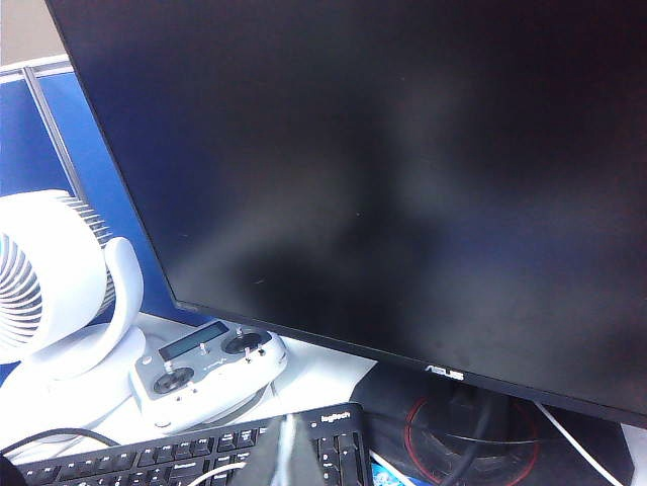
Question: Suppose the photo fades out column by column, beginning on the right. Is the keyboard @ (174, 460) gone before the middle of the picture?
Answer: No

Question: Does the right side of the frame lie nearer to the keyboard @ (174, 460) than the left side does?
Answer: No

